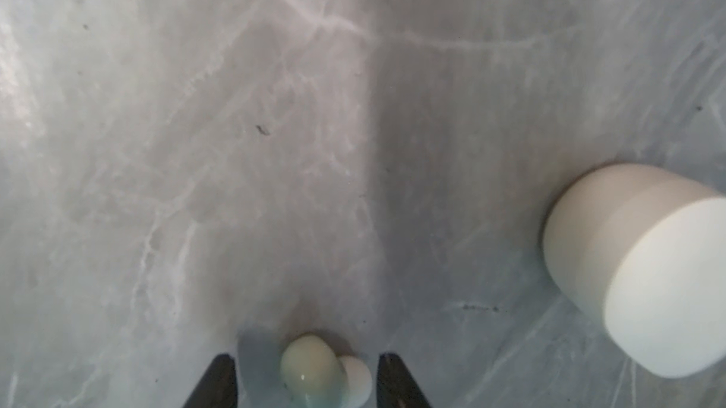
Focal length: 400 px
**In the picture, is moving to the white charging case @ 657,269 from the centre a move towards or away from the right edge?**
towards

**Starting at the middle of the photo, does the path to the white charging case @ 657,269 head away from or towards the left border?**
away from

